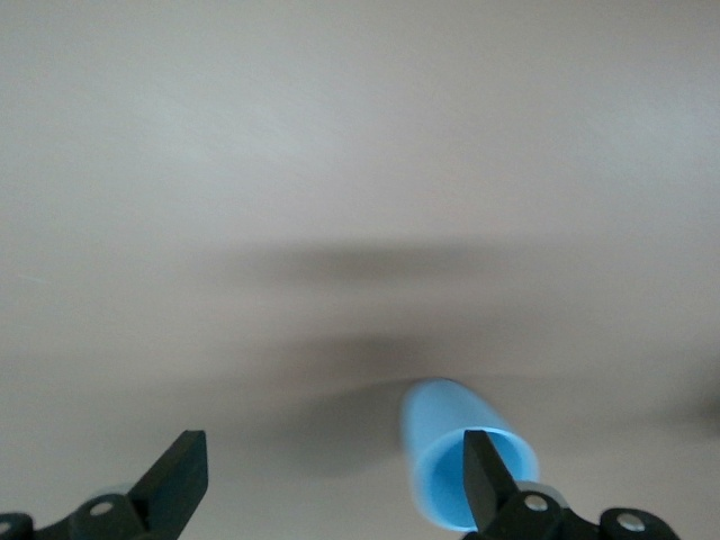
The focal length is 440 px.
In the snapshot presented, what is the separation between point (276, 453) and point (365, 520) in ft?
0.36

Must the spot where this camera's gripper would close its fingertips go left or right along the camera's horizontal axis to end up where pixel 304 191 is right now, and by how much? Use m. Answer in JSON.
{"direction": "left", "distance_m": 0.036}

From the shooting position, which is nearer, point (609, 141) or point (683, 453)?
point (609, 141)

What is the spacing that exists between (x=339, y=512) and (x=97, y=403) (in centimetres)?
23.5

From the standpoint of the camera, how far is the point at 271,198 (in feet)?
1.12

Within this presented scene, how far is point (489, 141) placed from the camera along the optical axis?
13.68 inches

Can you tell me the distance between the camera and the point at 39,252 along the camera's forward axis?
0.33m

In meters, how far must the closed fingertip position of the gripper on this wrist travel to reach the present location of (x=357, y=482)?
0.27

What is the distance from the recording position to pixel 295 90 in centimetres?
32.5

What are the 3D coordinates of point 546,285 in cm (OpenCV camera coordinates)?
(15.9, 0.9, 37.8)

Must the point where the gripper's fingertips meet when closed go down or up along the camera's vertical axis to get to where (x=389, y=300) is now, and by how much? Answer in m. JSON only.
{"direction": "up", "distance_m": 0.040}

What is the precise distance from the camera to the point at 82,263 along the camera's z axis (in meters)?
0.34

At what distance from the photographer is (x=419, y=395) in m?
0.37

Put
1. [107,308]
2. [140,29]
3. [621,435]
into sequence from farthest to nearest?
1. [621,435]
2. [107,308]
3. [140,29]

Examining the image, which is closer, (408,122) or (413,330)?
(408,122)

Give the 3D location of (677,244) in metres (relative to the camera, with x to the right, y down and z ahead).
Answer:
(0.278, -0.027, 0.382)

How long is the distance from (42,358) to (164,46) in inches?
10.30

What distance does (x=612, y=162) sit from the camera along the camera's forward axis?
0.36 m

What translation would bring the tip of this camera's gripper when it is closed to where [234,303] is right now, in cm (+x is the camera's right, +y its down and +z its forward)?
(-9.5, -3.9, 19.1)

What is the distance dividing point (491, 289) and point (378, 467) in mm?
192

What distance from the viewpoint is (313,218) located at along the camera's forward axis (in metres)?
0.35

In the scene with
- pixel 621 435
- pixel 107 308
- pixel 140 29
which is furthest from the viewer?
pixel 621 435

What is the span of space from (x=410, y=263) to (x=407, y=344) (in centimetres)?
7.1

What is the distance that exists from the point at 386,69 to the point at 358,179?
85mm

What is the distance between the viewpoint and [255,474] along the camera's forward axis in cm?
39.0

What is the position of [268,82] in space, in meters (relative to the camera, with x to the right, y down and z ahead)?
(-0.071, -0.143, 0.322)
